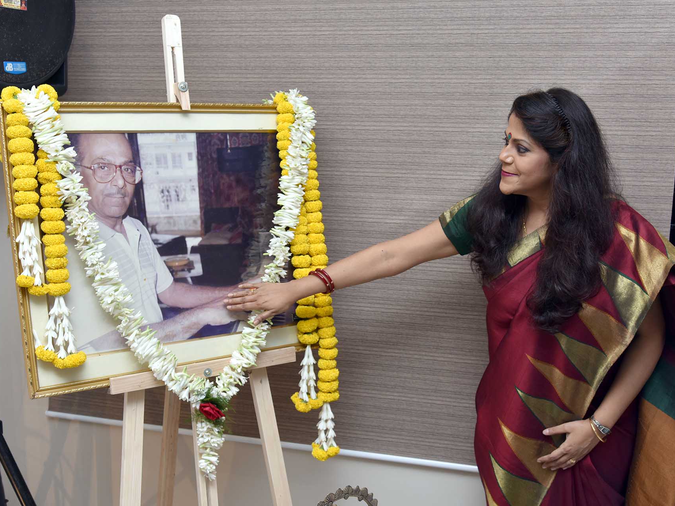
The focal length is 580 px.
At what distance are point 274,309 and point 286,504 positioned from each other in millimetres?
522

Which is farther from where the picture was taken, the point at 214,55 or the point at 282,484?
the point at 214,55

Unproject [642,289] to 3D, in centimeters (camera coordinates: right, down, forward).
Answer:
(67, 8, 127)

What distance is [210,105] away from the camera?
1394mm

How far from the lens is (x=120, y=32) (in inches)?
73.7

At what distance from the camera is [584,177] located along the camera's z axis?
127 cm

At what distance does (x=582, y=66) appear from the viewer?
159 cm

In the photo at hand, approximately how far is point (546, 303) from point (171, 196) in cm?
89

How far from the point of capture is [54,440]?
2.14 metres

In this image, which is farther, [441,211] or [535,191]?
[441,211]

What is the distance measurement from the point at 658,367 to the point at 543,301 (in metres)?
0.39

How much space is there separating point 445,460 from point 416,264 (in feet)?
2.36

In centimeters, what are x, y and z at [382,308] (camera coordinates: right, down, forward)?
(14, 17, 184)

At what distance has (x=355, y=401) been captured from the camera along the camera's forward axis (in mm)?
1893

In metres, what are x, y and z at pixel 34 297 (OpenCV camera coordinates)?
(-0.63, 0.09, 1.23)

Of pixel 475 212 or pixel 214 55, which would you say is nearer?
pixel 475 212

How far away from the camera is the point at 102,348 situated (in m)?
1.29

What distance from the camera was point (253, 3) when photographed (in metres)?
1.78

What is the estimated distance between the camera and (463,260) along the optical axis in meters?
1.77

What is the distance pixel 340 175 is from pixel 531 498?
1.03 m

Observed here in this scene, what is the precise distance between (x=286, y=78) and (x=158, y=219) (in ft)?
2.22
